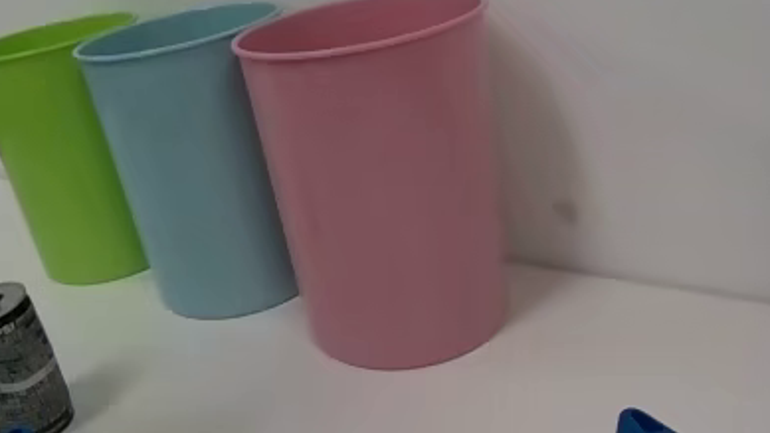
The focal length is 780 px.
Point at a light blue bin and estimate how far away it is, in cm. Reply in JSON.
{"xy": [194, 157], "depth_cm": 56.8}
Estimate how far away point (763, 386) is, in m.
0.44
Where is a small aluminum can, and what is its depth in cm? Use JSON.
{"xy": [12, 360], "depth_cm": 49.5}
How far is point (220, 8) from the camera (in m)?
0.67
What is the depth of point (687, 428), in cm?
42.5
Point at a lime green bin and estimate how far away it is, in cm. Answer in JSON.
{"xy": [52, 147], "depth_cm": 67.1}
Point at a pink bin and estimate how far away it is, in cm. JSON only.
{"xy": [383, 171], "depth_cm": 46.1}
